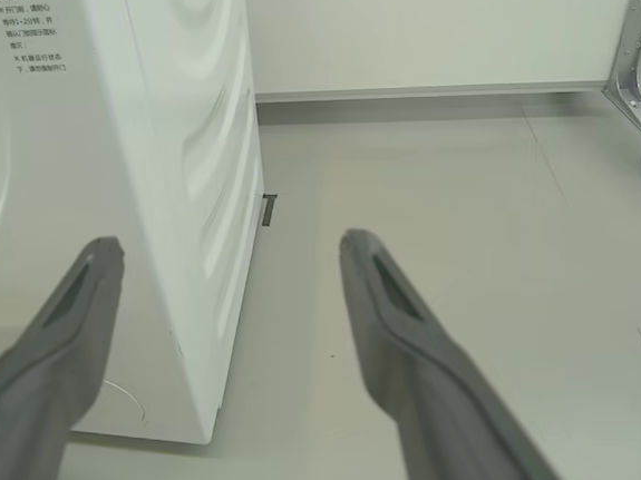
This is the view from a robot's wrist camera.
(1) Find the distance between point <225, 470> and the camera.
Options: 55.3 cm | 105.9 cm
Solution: 55.3 cm
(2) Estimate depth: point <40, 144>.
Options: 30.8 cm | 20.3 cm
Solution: 30.8 cm
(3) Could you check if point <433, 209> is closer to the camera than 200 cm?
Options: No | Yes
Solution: Yes
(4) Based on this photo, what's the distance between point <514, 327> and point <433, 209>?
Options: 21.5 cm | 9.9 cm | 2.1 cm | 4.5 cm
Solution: 21.5 cm
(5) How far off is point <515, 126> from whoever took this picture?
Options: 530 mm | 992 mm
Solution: 992 mm
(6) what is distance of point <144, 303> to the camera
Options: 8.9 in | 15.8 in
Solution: 15.8 in
